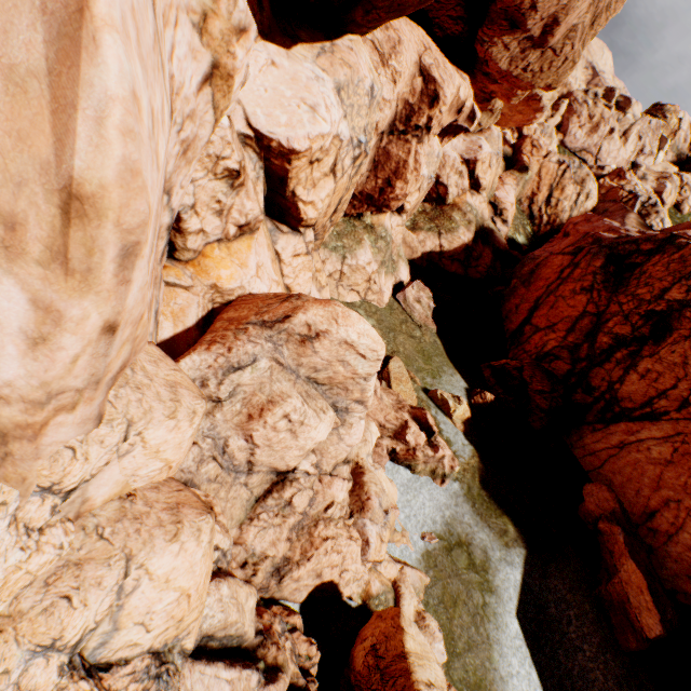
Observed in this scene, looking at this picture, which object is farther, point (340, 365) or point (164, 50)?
point (340, 365)

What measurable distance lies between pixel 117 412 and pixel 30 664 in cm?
211

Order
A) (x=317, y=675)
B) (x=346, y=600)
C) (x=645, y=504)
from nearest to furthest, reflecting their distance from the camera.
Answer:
1. (x=317, y=675)
2. (x=346, y=600)
3. (x=645, y=504)

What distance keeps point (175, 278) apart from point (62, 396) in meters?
6.99

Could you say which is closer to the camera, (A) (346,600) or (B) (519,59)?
(A) (346,600)

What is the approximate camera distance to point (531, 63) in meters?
20.3

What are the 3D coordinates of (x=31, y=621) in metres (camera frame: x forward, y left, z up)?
(2.88, 2.61, -2.30)

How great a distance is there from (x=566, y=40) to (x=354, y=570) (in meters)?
28.1

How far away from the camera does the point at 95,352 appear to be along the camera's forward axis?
2.78 metres

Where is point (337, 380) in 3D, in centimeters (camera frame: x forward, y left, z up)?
(925, 22, -94)

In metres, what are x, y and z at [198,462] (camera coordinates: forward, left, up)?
(7.21, 3.08, -2.45)

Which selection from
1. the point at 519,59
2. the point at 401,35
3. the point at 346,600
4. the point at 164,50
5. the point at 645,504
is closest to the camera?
the point at 164,50

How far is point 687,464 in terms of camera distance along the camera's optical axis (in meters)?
16.2

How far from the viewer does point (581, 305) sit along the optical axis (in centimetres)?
2111

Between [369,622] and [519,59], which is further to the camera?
[519,59]

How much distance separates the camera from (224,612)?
4906mm

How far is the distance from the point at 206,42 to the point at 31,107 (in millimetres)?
5408

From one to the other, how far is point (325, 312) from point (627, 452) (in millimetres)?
19023

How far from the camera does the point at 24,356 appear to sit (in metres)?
2.46

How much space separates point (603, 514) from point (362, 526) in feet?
38.3

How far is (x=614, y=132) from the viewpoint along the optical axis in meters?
49.4

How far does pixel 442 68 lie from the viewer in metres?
15.5

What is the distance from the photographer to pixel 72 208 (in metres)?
2.24
